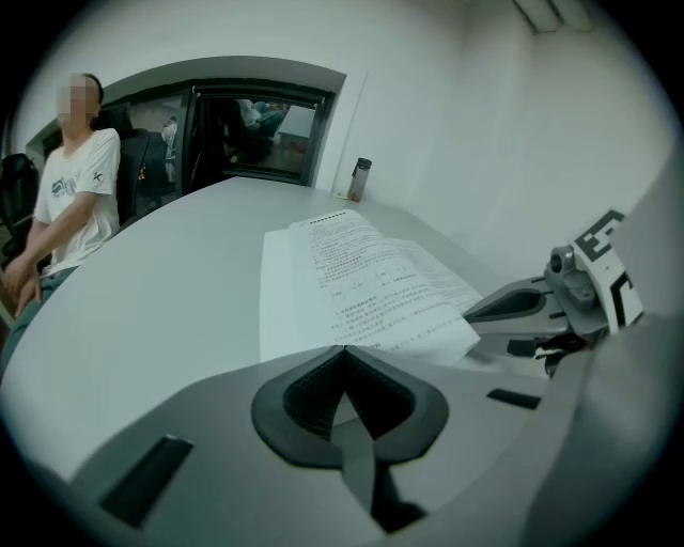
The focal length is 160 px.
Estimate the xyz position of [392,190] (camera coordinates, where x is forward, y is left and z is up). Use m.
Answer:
(0.881, -0.293, 0.473)

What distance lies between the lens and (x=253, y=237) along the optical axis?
0.223m

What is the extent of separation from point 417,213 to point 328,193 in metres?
0.545

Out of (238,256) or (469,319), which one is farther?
(238,256)

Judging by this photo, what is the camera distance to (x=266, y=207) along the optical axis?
352mm

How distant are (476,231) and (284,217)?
0.755 meters

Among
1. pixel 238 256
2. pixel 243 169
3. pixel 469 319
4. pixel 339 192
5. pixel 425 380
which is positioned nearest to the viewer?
pixel 425 380

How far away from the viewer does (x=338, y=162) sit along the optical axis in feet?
2.376

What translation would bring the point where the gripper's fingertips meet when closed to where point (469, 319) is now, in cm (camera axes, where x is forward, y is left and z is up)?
(2.4, -11.8, 0.3)

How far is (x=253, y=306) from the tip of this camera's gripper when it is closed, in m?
0.093

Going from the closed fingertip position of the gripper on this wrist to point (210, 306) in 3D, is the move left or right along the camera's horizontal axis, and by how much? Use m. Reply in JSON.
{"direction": "left", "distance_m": 0.124}

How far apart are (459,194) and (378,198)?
43.6cm

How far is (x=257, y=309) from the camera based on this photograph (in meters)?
0.130

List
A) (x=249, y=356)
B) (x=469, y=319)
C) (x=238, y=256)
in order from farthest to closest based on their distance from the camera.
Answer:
1. (x=238, y=256)
2. (x=469, y=319)
3. (x=249, y=356)

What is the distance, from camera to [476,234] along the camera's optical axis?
1.911ft

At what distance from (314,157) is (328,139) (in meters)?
0.239

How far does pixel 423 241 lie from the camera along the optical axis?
458mm

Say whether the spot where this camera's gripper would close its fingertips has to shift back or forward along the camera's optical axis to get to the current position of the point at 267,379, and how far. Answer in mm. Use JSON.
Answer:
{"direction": "back", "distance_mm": 53}

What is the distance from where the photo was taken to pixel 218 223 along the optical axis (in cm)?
23.1

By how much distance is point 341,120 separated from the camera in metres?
0.604

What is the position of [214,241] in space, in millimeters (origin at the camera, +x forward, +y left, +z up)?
(188, 179, 39)

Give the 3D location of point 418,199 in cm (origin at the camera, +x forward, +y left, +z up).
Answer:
(87.9, -45.3, 42.9)

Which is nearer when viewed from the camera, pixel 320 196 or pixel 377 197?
pixel 320 196

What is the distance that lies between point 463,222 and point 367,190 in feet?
1.742

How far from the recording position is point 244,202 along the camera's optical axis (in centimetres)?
34.8

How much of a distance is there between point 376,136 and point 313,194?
0.499 m
